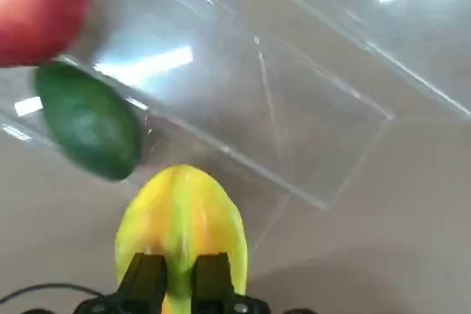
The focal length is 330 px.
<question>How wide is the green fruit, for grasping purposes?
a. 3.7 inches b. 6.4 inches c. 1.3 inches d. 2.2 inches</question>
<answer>d</answer>
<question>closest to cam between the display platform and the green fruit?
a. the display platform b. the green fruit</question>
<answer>b</answer>
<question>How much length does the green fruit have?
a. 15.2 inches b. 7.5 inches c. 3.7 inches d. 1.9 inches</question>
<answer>c</answer>
